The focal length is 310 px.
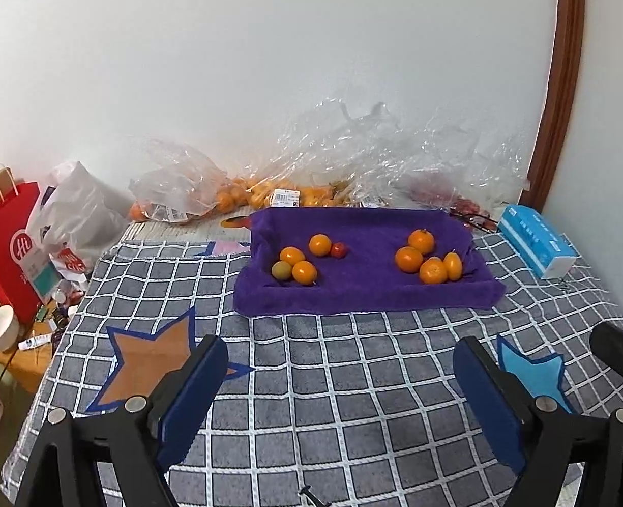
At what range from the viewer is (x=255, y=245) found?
1.444 feet

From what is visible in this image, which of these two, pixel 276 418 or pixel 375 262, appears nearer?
pixel 276 418

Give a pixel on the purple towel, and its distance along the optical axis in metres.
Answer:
(372,288), 0.379 metres

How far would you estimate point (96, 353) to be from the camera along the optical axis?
1.001 feet

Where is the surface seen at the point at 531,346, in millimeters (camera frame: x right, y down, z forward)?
(289, 126, 328)

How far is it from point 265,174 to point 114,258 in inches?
12.50

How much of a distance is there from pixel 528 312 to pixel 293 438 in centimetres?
35.6

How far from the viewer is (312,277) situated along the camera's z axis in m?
0.42

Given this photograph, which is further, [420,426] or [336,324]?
[336,324]

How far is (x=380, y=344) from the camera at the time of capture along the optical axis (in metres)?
0.35

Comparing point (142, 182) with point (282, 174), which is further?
point (282, 174)

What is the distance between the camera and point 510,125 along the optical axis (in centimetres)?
60.6

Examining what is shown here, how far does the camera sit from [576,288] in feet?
1.34

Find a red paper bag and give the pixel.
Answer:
(3, 252)

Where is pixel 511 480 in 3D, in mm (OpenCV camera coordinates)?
(188, 224, 198)

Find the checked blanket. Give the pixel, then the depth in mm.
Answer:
(346,410), 277 mm

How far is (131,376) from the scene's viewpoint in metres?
0.29

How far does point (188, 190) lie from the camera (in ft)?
1.52

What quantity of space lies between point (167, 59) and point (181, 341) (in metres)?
0.53

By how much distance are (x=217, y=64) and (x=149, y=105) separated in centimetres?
16.8
